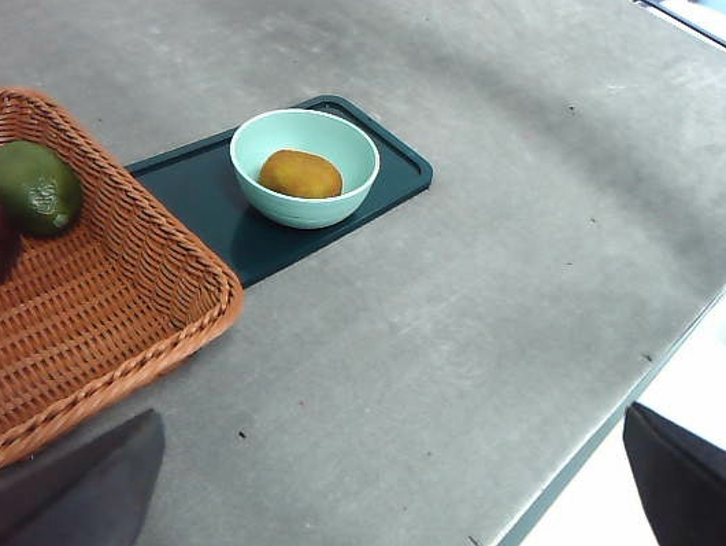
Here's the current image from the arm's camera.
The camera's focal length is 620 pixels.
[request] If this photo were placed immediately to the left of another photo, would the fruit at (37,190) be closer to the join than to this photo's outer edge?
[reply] No.
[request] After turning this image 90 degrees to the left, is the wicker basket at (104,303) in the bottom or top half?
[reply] Bottom.
